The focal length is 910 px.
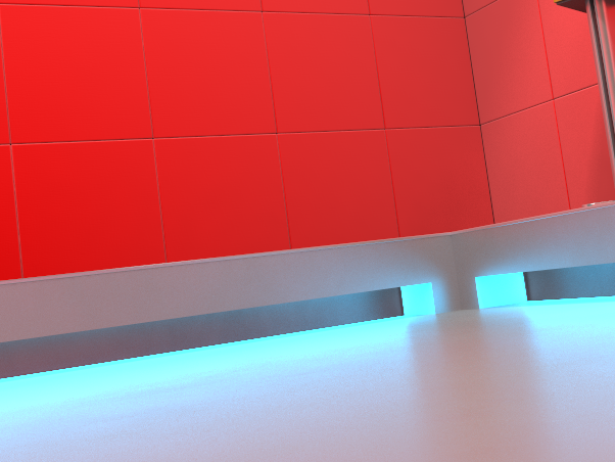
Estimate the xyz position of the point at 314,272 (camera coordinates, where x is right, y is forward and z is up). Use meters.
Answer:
(0.02, 2.71, -0.12)

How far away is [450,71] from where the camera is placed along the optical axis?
399 centimetres

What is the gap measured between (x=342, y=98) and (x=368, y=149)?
238 mm

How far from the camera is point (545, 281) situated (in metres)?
2.84

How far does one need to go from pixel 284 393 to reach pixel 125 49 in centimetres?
235

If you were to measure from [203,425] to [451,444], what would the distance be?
396 mm

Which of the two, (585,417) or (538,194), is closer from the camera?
(585,417)

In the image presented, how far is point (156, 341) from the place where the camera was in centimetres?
270

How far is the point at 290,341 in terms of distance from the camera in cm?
244

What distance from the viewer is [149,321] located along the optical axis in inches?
98.0

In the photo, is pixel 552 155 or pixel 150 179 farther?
pixel 552 155

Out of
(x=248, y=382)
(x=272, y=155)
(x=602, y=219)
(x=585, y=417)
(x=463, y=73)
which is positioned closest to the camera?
(x=585, y=417)

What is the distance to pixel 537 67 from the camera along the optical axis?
364 centimetres

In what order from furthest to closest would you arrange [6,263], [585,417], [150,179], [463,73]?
[463,73]
[150,179]
[6,263]
[585,417]

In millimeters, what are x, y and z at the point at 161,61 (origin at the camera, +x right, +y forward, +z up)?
(-549, 3421, 638)

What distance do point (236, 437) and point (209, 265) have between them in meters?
1.64

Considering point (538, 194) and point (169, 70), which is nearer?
point (169, 70)

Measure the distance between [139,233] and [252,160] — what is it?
1.74 feet

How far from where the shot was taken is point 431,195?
3872 millimetres

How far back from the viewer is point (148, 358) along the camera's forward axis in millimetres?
2550

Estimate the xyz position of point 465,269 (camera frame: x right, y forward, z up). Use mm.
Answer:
(503, 2878, -122)

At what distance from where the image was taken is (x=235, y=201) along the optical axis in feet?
11.4

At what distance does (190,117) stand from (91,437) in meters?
2.45
